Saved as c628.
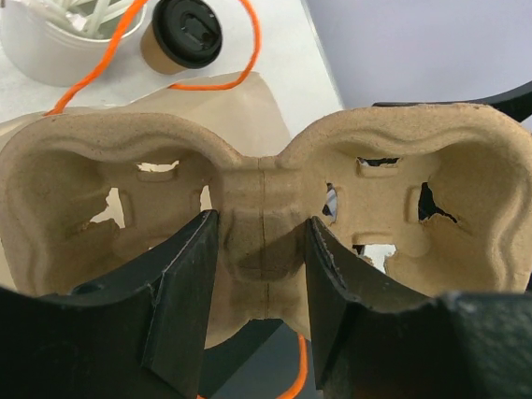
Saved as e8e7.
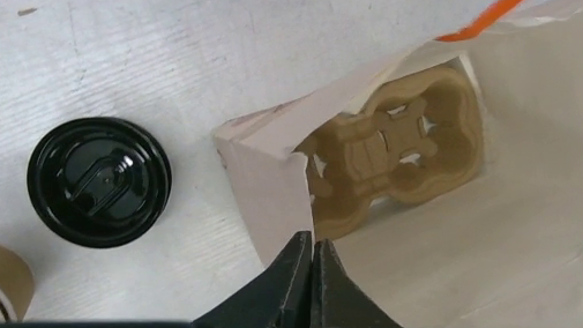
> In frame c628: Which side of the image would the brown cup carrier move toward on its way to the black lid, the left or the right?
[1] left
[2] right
[1] left
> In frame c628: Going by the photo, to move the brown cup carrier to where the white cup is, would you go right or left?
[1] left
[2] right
[1] left
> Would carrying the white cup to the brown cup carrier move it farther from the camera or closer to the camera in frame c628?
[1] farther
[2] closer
[2] closer
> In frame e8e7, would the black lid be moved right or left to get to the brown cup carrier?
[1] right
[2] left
[1] right
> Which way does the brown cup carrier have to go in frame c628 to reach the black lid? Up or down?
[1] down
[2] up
[2] up
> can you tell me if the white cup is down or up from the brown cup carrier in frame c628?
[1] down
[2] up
[2] up
